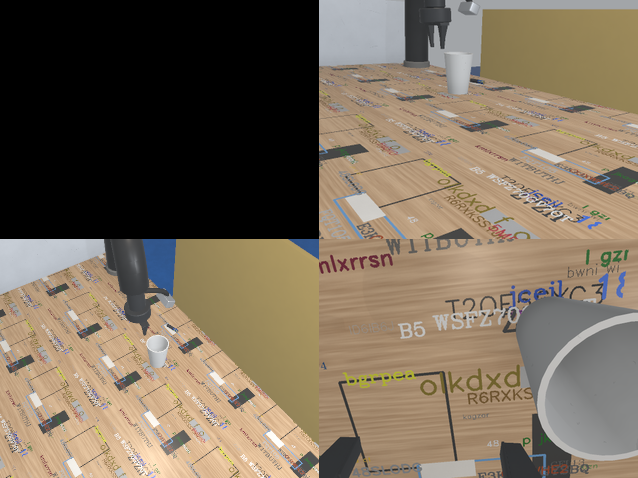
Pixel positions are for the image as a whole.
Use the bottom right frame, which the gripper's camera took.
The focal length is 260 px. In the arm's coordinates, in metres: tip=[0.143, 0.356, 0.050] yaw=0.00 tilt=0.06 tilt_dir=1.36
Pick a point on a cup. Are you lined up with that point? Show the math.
Cup: pixel (600, 376)
Where the gripper would land: (444, 353)
Gap right in the picture ≈ 0.092 m
Gap up in the picture ≈ 0.008 m, after correcting for the viewing angle (in raw pixels, the point is below the landing spot)
Picture right, in the arm's axes = (cos(yaw), sin(yaw)) = (cos(0.00), sin(0.00)) = (1.000, 0.000)
Picture up, in the arm's axes = (-sin(yaw), cos(yaw)) = (0.000, 1.000)
Move = gap right * picture right + gap up * picture up = 0.092 * (1.000, 0.000) + 0.008 * (0.000, 1.000) = (0.092, 0.008) m
New position = tip + move = (0.143, 0.356) + (0.092, 0.008) = (0.235, 0.364) m
Length of the move = sqrt(0.092^2 + 0.008^2) = 0.092 m
Lined up (within 0.02 m)? 0.092 >= 0.02, so no
